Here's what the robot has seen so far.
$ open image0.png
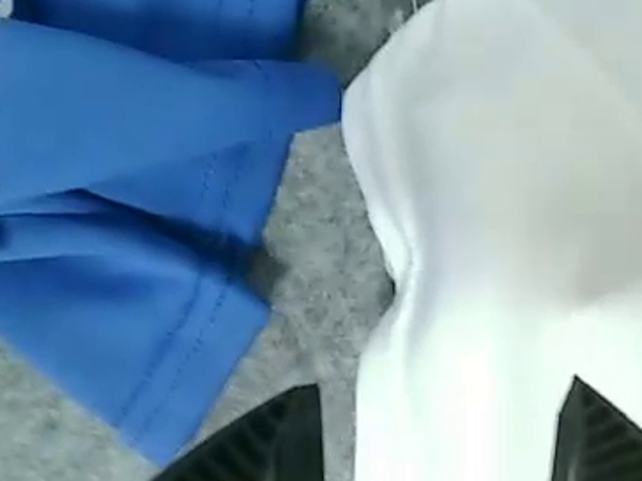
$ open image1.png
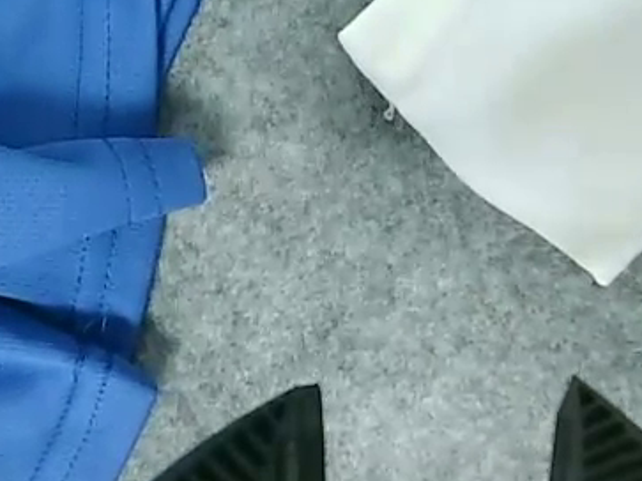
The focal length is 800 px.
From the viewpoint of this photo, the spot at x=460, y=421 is 18 cm away.
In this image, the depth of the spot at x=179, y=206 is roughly 17 cm.
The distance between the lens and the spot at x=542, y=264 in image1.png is 18 cm.
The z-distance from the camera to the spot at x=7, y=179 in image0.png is 17 cm.
